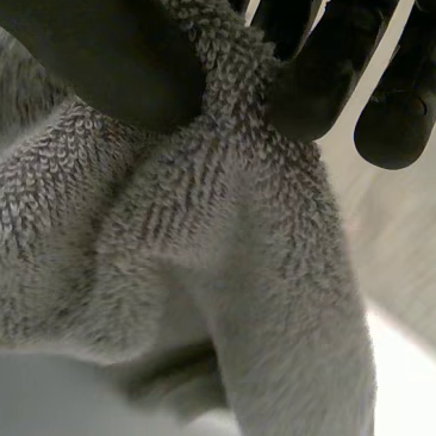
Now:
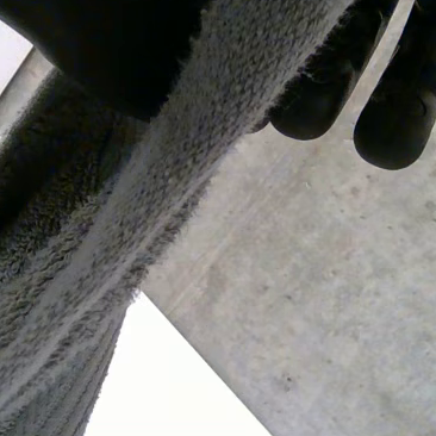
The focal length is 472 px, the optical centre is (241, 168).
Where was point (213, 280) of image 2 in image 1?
[372, 210]
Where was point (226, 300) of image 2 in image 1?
[394, 232]
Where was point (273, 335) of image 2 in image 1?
out of view
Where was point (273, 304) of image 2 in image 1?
out of view
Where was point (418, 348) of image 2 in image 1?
out of view
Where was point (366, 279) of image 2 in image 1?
out of view
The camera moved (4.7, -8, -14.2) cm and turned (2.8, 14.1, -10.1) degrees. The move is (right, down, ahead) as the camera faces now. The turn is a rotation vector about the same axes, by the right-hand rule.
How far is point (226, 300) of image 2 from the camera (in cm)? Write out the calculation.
Same point in image 1: (394, 232)
Lens distortion: small
Without the rotation = (394, 232) rotated by (-2.8, -14.1, 10.1) degrees = (259, 267)
Disparity in x = 259 - 226 = 33 px
Pixels from centre = 259 - 241 = 18 px
Depth = (focal length * move right - pixels from centre * move ahead) / disparity = (472 * 4.7 - 18 * (-14.2)) / 33 = (2218.4 - (-255.6)) / 33 = 2474 / 33 = 75.0 cm
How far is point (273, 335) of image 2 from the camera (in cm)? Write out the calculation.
Same point in image 1: out of view, so can't triangulate
Depth: about 70.4 cm
